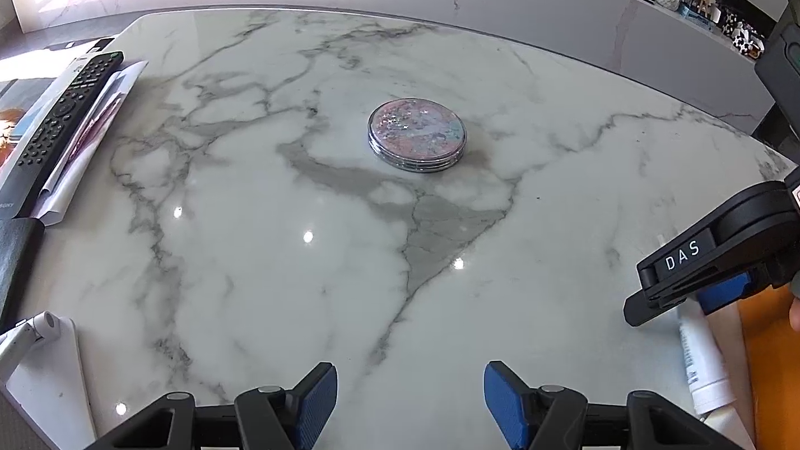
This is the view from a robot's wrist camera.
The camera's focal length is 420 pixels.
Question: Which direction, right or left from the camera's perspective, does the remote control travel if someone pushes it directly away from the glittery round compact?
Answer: Left

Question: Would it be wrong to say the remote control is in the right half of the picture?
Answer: Yes

